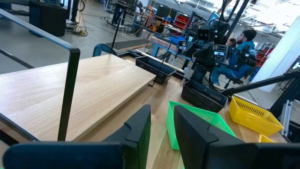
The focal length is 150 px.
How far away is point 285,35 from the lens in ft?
9.312

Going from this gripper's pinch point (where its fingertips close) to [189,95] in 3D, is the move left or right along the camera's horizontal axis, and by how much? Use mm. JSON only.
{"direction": "right", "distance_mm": 127}

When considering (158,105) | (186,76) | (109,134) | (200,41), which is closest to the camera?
(109,134)

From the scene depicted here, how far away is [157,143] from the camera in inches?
12.47

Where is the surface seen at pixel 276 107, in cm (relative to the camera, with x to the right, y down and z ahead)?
(53.6, 9.1, 63.9)

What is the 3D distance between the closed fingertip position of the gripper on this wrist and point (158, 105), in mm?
339

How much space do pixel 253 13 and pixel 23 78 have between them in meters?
4.124

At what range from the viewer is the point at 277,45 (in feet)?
9.603

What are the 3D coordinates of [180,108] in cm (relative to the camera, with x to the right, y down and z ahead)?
(1.9, 1.5, 9.7)

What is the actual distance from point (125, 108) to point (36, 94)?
7.33 inches

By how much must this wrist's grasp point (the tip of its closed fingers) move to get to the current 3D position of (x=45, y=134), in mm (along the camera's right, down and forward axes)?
(-150, 45, 89)

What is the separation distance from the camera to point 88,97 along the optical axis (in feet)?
0.968

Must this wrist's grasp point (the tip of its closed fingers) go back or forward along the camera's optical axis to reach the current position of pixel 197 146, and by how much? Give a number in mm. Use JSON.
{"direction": "back", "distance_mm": 41}

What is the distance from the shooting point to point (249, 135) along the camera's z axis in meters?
0.478

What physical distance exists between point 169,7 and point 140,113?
3.715 meters

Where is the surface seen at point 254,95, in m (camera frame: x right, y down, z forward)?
(2.213, 0.206, 3.211)

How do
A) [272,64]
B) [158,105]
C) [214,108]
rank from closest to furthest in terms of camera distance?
[158,105]
[214,108]
[272,64]

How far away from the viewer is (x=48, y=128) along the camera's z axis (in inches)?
8.15

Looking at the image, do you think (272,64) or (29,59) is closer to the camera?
(29,59)

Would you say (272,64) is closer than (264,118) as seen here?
No

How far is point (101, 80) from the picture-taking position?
37.3 cm

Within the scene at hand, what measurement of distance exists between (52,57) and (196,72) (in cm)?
207.8

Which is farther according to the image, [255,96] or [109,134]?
[255,96]

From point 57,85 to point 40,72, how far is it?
0.058m

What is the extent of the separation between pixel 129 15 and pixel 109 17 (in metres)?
0.773

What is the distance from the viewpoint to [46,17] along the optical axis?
257.6cm

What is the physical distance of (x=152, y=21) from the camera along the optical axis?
3.520 m
